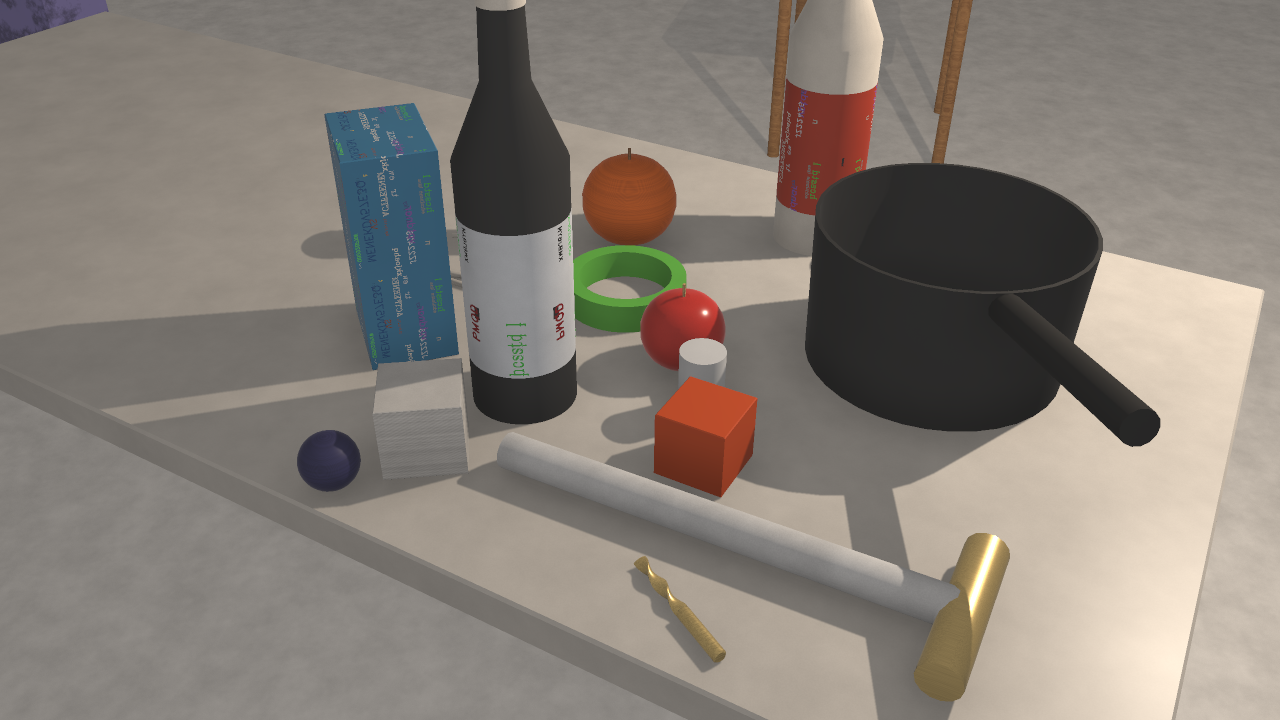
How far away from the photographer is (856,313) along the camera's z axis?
0.756 meters

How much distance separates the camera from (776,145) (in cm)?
259.0

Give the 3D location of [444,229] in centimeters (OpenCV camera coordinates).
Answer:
(-13.9, -9.3, 78.2)

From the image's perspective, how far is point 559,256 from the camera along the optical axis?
715mm

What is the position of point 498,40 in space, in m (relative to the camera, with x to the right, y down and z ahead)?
(-0.083, -0.187, 0.641)

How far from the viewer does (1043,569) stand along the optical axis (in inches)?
26.04

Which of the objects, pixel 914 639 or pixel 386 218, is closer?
pixel 914 639

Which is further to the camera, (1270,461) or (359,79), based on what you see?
(1270,461)

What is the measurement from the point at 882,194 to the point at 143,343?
0.592 m

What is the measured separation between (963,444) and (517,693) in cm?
75.8

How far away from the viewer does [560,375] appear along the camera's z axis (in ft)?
2.511

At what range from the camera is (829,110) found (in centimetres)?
89.9

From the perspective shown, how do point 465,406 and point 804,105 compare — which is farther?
point 804,105

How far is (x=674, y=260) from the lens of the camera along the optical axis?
92.0 cm

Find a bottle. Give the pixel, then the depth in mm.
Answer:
(514, 232), 687 mm

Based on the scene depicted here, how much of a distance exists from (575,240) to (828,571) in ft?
1.517

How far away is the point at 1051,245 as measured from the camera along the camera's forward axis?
2.748 ft

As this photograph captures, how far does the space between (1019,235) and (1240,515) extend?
38.75 inches
